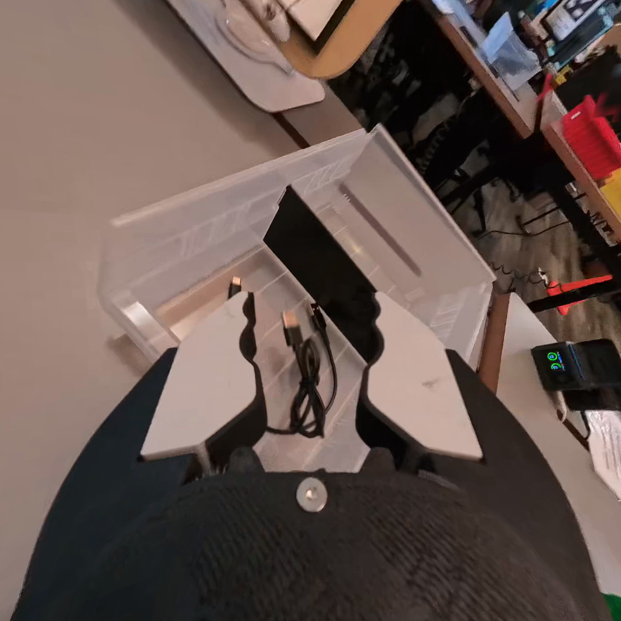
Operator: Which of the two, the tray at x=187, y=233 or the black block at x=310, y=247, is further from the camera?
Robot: the black block
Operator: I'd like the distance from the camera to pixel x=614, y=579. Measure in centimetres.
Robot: 36.5 cm
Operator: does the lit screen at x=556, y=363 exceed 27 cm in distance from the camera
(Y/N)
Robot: Y
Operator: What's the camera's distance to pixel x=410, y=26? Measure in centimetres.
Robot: 114.6 cm
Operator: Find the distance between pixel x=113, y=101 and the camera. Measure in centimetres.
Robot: 24.9 cm
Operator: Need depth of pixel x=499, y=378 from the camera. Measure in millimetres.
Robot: 388 mm
